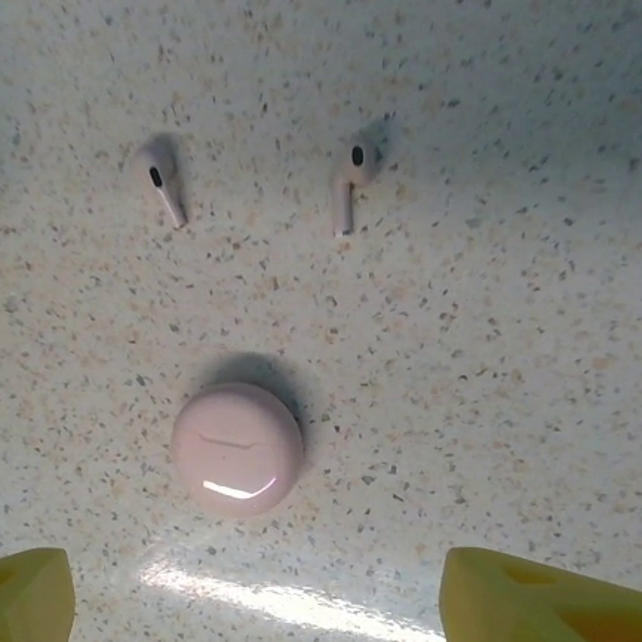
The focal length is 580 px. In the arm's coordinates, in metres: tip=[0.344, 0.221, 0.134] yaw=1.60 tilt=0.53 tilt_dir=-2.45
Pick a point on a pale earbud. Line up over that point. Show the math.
Pale earbud: at (153, 163)
Going straight down, the gripper lands at: (370, 442)
Error right in the image ~ -0.075 m
Error up in the image ~ 0.102 m
Image right, in the arm's axes = (cos(yaw), sin(yaw)) = (cos(1.60), sin(1.60)) = (-0.029, 1.000)
Image up, in the arm's axes = (-sin(yaw), cos(yaw)) = (-1.000, -0.029)
Move = error right * image right + error up * image up = -0.075 * (-0.029, 1.000) + 0.102 * (-1.000, -0.029) = (-0.100, -0.078) m
Goal = tip + move = (0.344, 0.221) + (-0.100, -0.078) = (0.244, 0.143) m
Length of the move = sqrt((-0.100)**2 + (-0.078)**2) = 0.127 m
Lined up before moving (within 0.02 m)? 0.127 >= 0.02, so no
